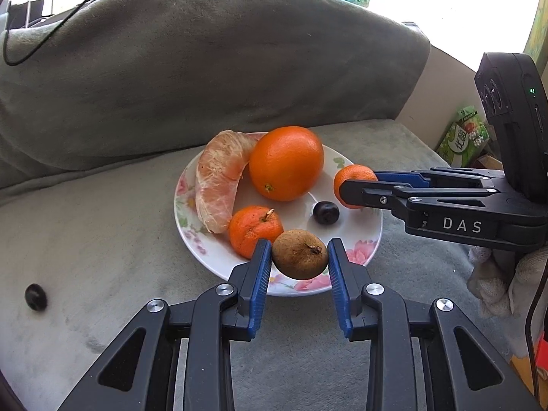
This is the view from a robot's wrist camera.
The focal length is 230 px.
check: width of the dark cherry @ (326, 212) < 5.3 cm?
Yes.
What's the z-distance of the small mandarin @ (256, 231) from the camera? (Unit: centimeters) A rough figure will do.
About 16 cm.
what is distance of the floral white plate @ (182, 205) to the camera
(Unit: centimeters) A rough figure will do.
About 17 cm.
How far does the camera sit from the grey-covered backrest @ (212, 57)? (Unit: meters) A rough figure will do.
About 0.19 m.
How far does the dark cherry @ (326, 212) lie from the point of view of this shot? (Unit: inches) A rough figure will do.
About 8 in.
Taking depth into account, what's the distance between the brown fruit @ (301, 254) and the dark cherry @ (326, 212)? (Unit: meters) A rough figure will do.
About 0.10 m.
